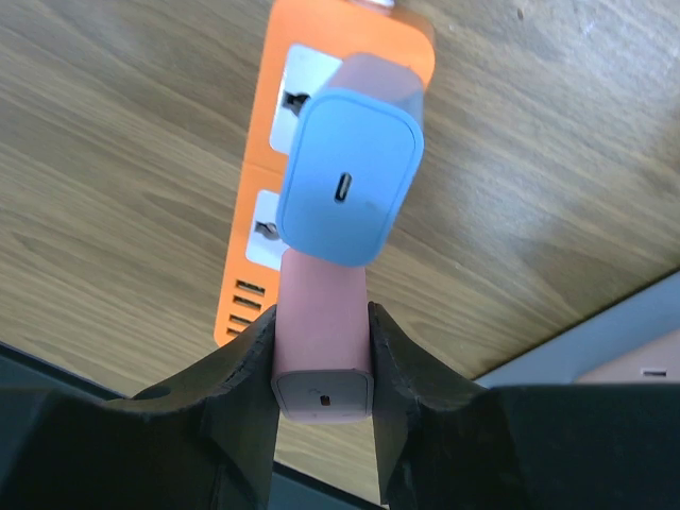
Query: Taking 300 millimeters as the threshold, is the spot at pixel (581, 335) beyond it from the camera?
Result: no
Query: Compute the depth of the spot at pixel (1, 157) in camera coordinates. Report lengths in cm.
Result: 19.6 centimeters
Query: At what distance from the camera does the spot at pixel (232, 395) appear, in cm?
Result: 7.7 centimeters
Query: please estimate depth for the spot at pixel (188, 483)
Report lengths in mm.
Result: 61 millimeters
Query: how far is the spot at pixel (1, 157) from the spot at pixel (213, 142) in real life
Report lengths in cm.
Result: 11.0 centimeters
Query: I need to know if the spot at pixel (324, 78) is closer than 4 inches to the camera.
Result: no
